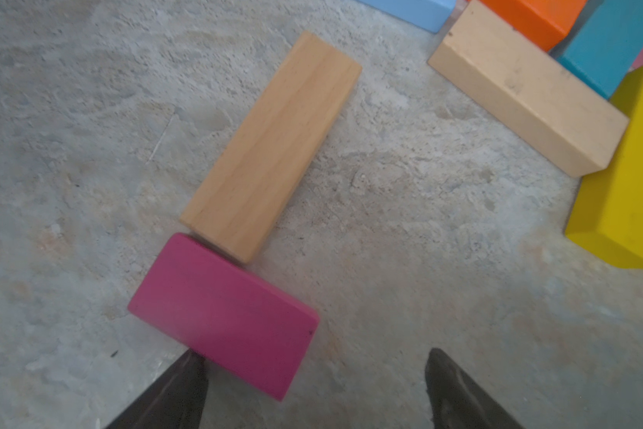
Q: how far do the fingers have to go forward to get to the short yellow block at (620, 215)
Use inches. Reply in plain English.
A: The axial distance from the jaws to the short yellow block at (620, 215) is 1.4 inches.
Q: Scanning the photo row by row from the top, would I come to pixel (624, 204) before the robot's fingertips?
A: Yes.
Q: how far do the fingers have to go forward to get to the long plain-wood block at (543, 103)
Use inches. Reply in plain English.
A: The axial distance from the jaws to the long plain-wood block at (543, 103) is 2.5 inches.
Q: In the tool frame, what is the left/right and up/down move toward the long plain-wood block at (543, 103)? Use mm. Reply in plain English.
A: Aligning the claw with the long plain-wood block at (543, 103) in the gripper's own frame takes 103 millimetres right and 76 millimetres up.
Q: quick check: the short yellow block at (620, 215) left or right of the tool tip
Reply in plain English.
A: The side of the gripper that the short yellow block at (620, 215) is on is the right.
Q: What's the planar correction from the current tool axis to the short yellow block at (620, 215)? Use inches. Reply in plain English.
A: To line the gripper up with the short yellow block at (620, 215) in its own frame, it should move 5.1 inches right and 1.5 inches up.
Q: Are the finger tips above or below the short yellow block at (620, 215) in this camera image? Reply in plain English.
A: The finger tips appear below the short yellow block at (620, 215) in the camera image.
